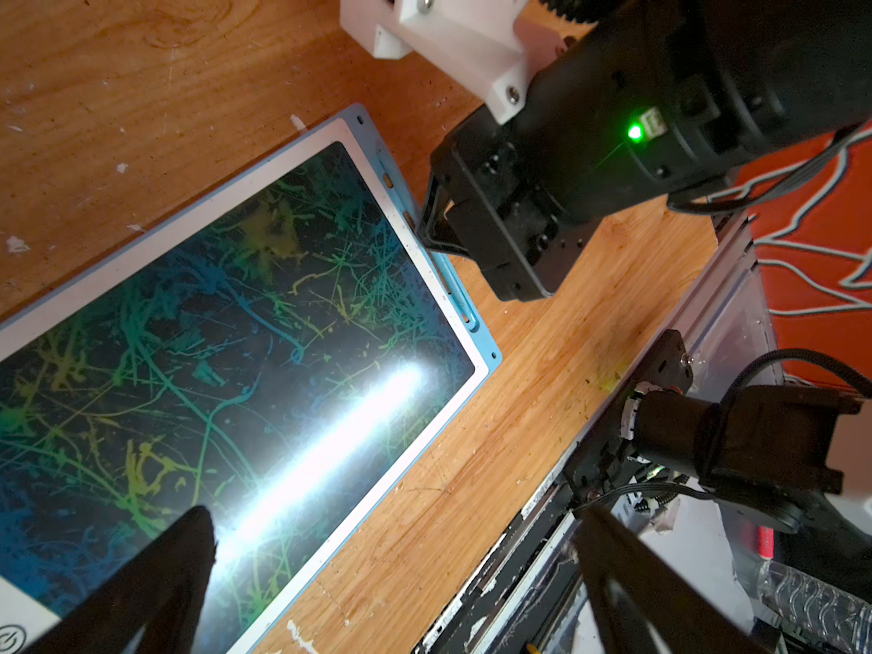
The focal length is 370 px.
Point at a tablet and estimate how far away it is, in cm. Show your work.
Pixel: (250, 366)
Endpoints: (67, 283), (277, 618)
Apparent span = √((277 - 67)² + (618 - 283)²) = 395 px
True span ≈ 19.3 cm
Depth = focal length · true span / apparent span = 370 · 19.3 / 395 = 18.1 cm
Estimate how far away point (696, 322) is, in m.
0.410
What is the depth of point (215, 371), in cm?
18.5
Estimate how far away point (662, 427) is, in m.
0.316
